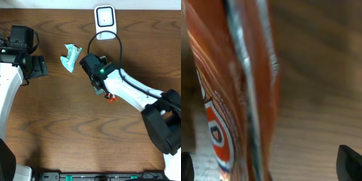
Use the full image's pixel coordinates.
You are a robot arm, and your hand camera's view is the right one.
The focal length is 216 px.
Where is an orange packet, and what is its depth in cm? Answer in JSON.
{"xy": [229, 97], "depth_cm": 9.0}
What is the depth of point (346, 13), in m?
0.117
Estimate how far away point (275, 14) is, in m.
0.106
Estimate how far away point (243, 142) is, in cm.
9.4
